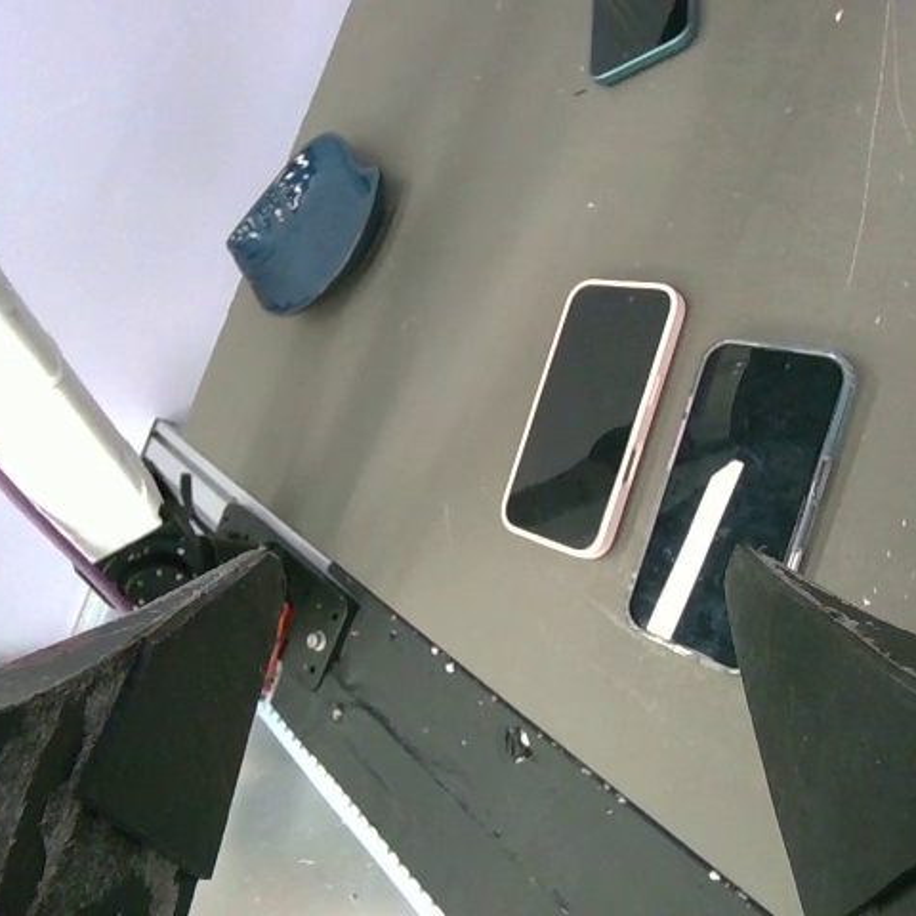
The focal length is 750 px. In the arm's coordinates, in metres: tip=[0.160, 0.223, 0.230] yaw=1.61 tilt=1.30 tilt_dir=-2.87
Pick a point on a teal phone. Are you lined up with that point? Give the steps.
Teal phone: at (634, 33)
Where the gripper would land if lowered straight down: (842, 650)
Offset right in the picture ≈ -0.066 m
Offset up in the picture ≈ 0.371 m
Picture right, in the arm's axes = (cos(yaw), sin(yaw)) = (cos(1.61), sin(1.61)) = (-0.039, 0.999)
Picture up, in the arm's axes = (-sin(yaw), cos(yaw)) = (-0.999, -0.039)
Move = offset right × picture right + offset up × picture up = -0.066 × (-0.039, 0.999) + 0.371 × (-0.999, -0.039) = (-0.368, -0.080) m
New position = tip + move = (0.160, 0.223) + (-0.368, -0.080) = (-0.208, 0.143) m
Distance to move = √((-0.368)² + (-0.080)²) = 0.377 m
Lined up (within 0.02 m)? 0.377 ≥ 0.02, so no
